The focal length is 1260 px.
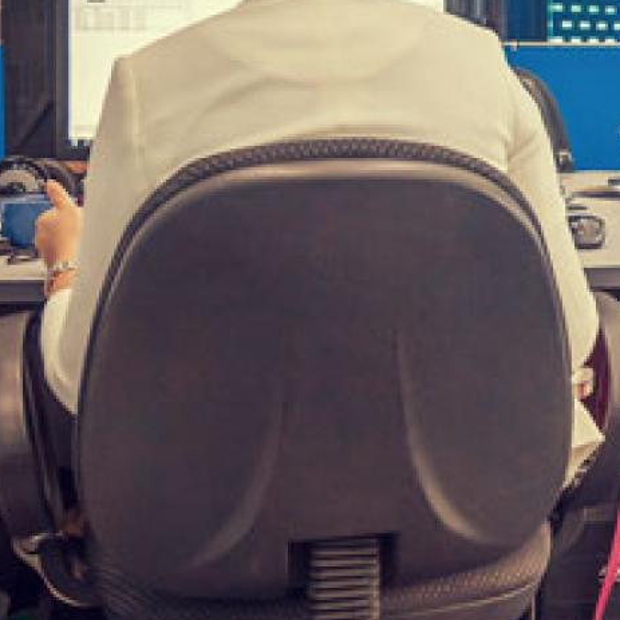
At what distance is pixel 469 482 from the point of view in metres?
0.99

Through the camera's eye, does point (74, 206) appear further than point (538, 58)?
No

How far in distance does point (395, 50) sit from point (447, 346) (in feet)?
0.76

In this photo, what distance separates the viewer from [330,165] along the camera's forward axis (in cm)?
84

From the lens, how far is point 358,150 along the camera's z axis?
85cm

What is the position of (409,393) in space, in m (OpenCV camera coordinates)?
(0.07, 0.06, 0.93)

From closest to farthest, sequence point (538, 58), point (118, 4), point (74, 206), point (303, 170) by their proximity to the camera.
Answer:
1. point (303, 170)
2. point (74, 206)
3. point (118, 4)
4. point (538, 58)

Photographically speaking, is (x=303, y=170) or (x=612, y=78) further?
(x=612, y=78)

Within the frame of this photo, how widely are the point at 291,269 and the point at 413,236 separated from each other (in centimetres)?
9

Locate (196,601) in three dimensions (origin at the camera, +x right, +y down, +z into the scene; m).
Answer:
(-0.10, 0.25, 1.07)

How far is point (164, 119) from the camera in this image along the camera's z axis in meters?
0.95

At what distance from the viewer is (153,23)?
1.88 meters

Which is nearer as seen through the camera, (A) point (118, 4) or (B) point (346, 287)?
(B) point (346, 287)

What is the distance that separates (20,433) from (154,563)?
0.23m

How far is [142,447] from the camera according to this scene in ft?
3.11

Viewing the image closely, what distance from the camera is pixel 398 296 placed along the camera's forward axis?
2.91ft

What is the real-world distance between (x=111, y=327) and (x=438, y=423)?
254 mm

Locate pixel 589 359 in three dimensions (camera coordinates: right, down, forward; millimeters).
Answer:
(297, 53, 1326)

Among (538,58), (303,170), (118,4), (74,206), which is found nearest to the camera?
(303,170)

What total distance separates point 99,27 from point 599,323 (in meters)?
0.97

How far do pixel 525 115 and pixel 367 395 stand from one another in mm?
303

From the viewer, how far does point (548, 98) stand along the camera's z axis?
94.3 inches

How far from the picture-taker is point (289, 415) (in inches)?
36.1
